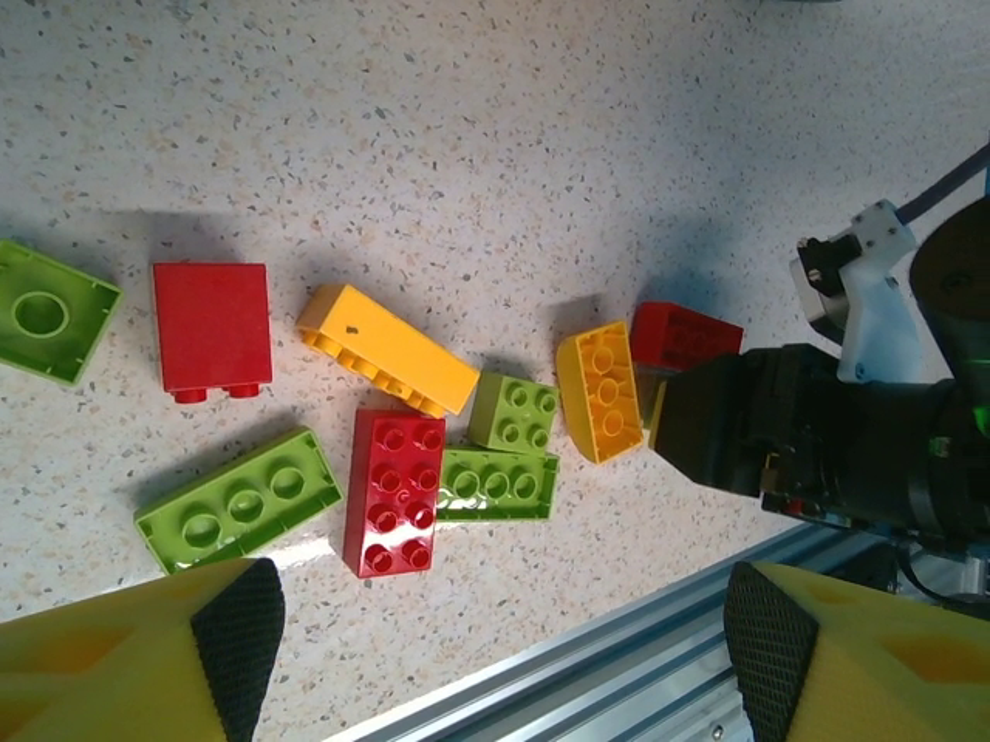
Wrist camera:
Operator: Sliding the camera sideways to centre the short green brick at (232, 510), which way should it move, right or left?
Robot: left
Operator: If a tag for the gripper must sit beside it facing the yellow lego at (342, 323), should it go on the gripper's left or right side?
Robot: left
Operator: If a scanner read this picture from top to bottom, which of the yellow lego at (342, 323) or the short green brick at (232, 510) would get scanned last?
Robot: the short green brick
